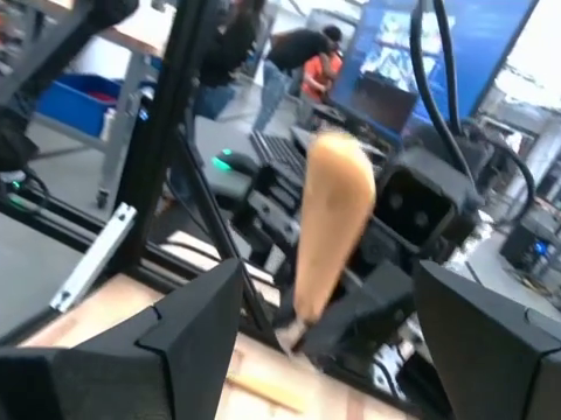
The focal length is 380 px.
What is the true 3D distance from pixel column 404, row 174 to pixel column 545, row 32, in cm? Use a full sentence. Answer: The real-world distance between pixel column 404, row 174 and pixel column 545, row 32 is approximately 553.9 cm.
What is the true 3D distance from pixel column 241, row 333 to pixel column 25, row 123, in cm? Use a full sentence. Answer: The real-world distance between pixel column 241, row 333 and pixel column 25, row 123 is approximately 44.6 cm.
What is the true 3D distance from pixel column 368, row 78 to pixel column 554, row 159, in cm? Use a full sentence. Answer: The real-world distance between pixel column 368, row 78 and pixel column 554, row 159 is approximately 471.4 cm.
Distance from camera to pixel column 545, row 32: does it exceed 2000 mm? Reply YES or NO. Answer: YES
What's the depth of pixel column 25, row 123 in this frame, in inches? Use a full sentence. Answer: The estimated depth of pixel column 25, row 123 from the camera is 22.5 in.
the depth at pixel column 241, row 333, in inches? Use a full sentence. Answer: The distance between the lens and pixel column 241, row 333 is 21.3 in.
